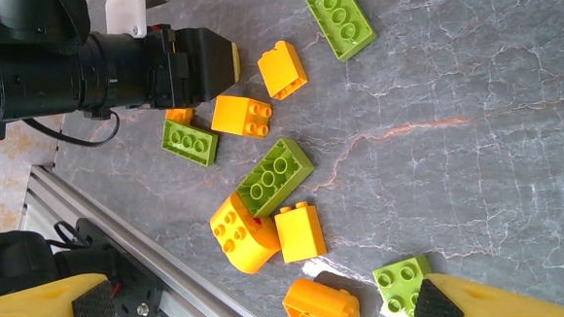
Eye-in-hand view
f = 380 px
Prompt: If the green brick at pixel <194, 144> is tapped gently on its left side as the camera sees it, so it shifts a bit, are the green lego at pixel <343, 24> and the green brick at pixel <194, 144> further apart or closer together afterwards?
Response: Closer together

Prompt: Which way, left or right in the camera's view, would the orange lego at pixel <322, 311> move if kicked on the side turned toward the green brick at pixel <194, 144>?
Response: Right

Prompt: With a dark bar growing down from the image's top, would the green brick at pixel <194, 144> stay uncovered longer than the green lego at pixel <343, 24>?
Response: Yes

